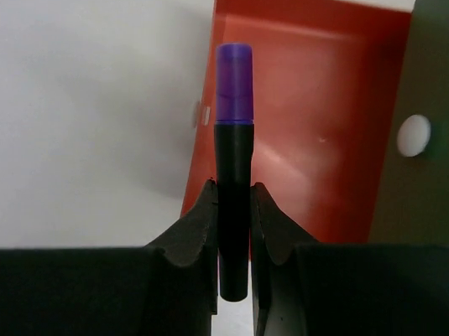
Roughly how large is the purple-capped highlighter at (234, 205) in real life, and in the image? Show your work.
True size ≈ 9.7 cm
Edges: (234, 43), (234, 301)
Size in the image = 301 - 43 = 258 px
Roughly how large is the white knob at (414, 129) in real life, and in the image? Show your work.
True size ≈ 2.1 cm
Edges: (414, 115), (414, 156)
Size in the image = 156 - 115 = 41 px
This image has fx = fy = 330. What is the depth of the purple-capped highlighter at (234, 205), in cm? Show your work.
Distance from the camera = focal length · true size / size in the image = 330 · 9.7 / 258 = 12.4 cm
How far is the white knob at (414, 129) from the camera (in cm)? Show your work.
Distance from the camera = focal length · true size / size in the image = 330 · 2.1 / 41 = 16.9 cm
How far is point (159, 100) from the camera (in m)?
0.339
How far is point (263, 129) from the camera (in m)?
0.276
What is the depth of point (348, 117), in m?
0.277
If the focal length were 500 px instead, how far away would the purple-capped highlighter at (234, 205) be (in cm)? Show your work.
Distance from the camera = focal length · true size / size in the image = 500 · 9.7 / 258 = 18.8 cm
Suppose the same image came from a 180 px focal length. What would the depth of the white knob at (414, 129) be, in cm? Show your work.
Distance from the camera = focal length · true size / size in the image = 180 · 2.1 / 41 = 9.2 cm
